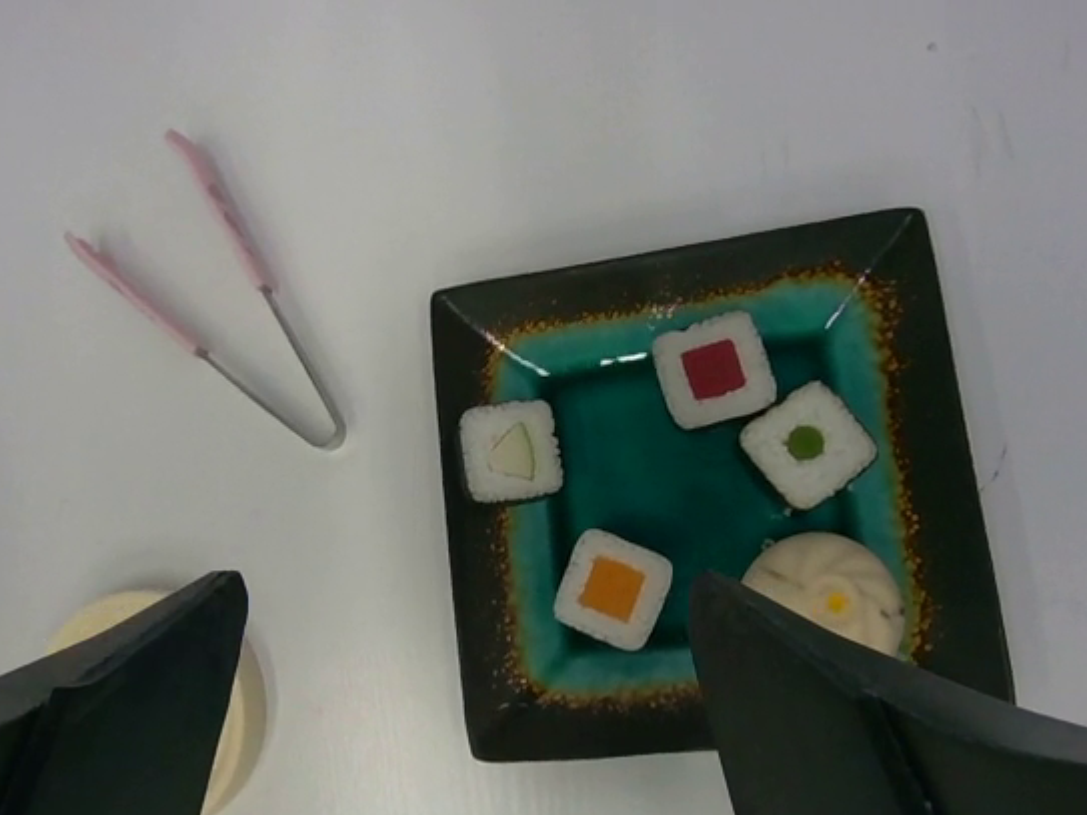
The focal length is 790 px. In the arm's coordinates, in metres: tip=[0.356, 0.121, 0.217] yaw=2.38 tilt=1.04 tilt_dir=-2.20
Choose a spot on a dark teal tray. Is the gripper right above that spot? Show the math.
Dark teal tray: at (839, 295)
Going straight down, the gripper lands at: (563, 603)
Gap right in the image ≈ 0.115 m
Gap up in the image ≈ 0.124 m
Image right, in the arm's axes = (cos(yaw), sin(yaw)) = (cos(2.38), sin(2.38)) = (-0.724, 0.690)
Image up, in the arm's axes = (-sin(yaw), cos(yaw)) = (-0.690, -0.724)
Move = gap right × image right + gap up × image up = 0.115 × (-0.724, 0.690) + 0.124 × (-0.690, -0.724) = (-0.169, -0.010) m
Goal = tip + move = (0.356, 0.121) + (-0.169, -0.010) = (0.187, 0.111) m
Length of the move = √((-0.169)² + (-0.010)²) = 0.169 m
Lined up (within 0.02 m)? 0.169 ≥ 0.02, so no
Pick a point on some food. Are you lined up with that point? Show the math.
Food: at (613, 589)
Going straight down, the gripper lands at: (563, 603)
Gap right in the image ≈ 0.020 m
Gap up in the image ≈ 0.005 m
Image right, in the arm's axes = (cos(yaw), sin(yaw)) = (cos(2.38), sin(2.38)) = (-0.724, 0.690)
Image up, in the arm's axes = (-sin(yaw), cos(yaw)) = (-0.690, -0.724)
Move = gap right × image right + gap up × image up = 0.020 × (-0.724, 0.690) + 0.005 × (-0.690, -0.724) = (-0.018, 0.010) m
Goal = tip + move = (0.356, 0.121) + (-0.018, 0.010) = (0.338, 0.131) m
Length of the move = √((-0.018)² + 0.010²) = 0.021 m
Lined up (within 0.02 m)? 0.021 ≥ 0.02, so no
